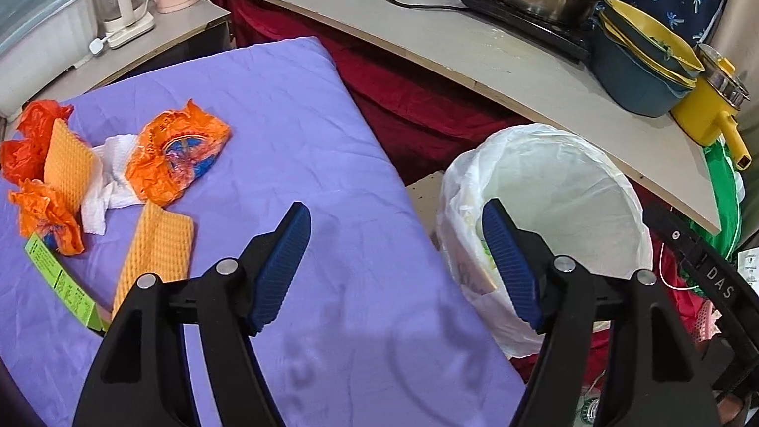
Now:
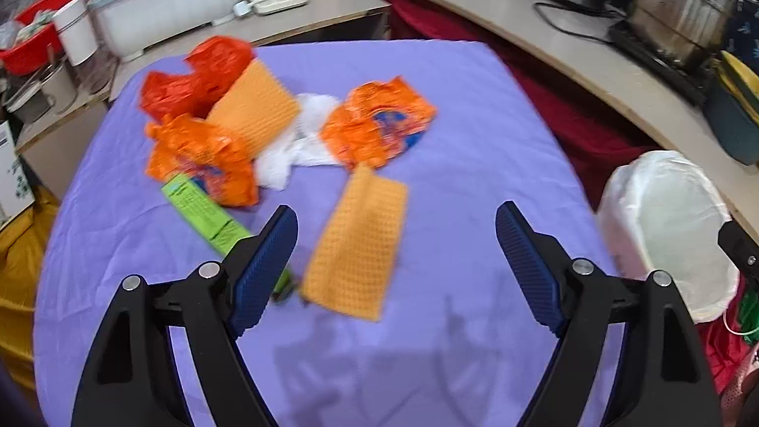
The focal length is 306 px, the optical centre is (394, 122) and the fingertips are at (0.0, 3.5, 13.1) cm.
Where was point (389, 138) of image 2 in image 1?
[178, 169]
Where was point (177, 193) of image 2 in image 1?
[33, 250]
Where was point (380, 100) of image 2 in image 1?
[174, 129]
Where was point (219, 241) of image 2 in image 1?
[57, 289]
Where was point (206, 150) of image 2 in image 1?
[41, 209]
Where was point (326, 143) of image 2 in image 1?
[131, 184]
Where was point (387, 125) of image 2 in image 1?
[180, 155]
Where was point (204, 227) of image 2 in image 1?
[49, 278]
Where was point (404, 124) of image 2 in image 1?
[198, 150]
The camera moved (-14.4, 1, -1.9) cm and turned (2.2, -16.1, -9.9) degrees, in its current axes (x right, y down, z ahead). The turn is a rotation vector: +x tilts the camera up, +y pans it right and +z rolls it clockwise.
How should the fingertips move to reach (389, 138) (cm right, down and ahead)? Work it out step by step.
In image 1: (178, 169)
Lens distortion: too large to triangulate
Depth ≈ 32.6 cm
Right of the camera = (x - centre x) × depth / focal length = (389 - 394) × 32.6 / 306 = -0.5 cm
Down from the camera = (y - centre y) × depth / focal length = (138 - 122) × 32.6 / 306 = 1.7 cm
Offset = (right, down, depth) - fingertips = (-0.5, 1.7, 32.6) - (0.0, 3.5, 13.1) = (-0.5, -1.8, 19.5) cm
Would closing now pinch that exact spot? no
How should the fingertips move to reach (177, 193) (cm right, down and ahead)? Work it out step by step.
In image 1: (33, 250)
Lens distortion: too large to triangulate
Depth ≈ 22.2 cm
Right of the camera ≈ -19.9 cm
Down from the camera ≈ 6.5 cm
Offset = (right, down, depth) - fingertips = (-19.9, 6.5, 22.2) - (0.0, 3.5, 13.1) = (-19.9, 3.0, 9.1) cm
Would closing now pinch that exact spot? no
